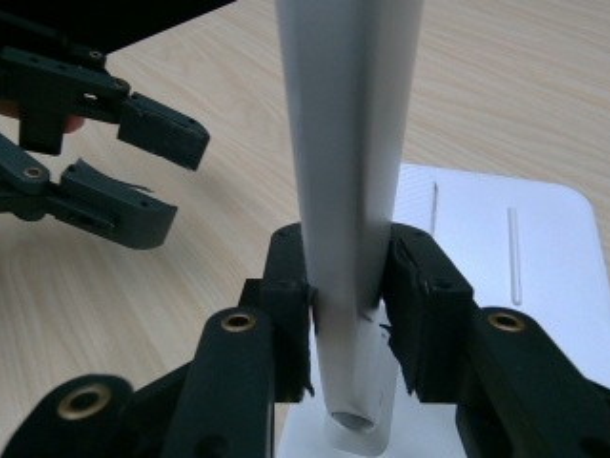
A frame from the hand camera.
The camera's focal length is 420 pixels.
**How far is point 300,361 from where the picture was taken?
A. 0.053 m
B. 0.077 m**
B

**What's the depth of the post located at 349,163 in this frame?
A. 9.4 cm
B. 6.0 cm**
B

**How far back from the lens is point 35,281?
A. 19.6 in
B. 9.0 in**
B

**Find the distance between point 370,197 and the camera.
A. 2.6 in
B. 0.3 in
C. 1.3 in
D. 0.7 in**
A

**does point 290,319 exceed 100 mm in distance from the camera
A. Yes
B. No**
B

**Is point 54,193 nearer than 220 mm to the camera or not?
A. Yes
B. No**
A

